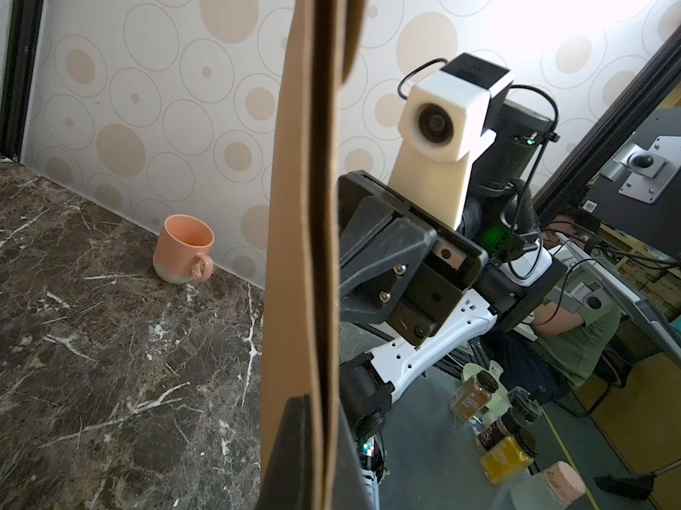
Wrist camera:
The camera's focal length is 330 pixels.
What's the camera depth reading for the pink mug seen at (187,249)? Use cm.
Around 57 centimetres.
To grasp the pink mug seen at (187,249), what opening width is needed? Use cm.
Somewhere near 9 centimetres.
